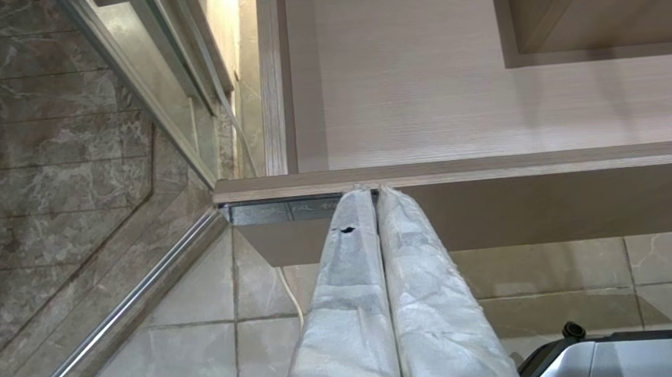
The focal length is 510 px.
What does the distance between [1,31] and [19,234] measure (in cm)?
36.8

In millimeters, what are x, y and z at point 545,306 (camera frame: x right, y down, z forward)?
(299, 172, 725)

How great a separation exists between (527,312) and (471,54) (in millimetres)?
385

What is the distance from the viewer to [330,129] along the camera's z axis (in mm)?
534

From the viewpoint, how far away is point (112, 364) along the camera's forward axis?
2.262 feet

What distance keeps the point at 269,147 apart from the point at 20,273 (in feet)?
1.77

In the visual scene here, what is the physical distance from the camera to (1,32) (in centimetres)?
85.9

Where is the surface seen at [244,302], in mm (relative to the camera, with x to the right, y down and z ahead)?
(-138, 169, 727)

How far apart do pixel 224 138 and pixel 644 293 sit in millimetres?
664

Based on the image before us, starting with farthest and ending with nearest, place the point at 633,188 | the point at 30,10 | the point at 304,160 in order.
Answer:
the point at 30,10 > the point at 304,160 > the point at 633,188

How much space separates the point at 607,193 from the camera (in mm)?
359

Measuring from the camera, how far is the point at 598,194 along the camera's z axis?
0.36 m

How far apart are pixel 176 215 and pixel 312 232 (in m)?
0.44

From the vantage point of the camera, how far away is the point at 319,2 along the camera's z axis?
0.58 m

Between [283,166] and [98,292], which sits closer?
[283,166]

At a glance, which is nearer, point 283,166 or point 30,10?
point 283,166

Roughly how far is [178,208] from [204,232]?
0.06 metres

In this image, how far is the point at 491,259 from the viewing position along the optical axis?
2.457 feet

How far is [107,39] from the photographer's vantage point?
395mm

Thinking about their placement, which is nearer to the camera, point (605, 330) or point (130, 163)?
point (605, 330)

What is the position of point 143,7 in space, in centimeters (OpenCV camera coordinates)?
(-19.4, -17.9, 51.2)

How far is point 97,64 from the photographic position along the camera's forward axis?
0.84m

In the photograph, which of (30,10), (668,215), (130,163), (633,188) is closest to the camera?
(633,188)
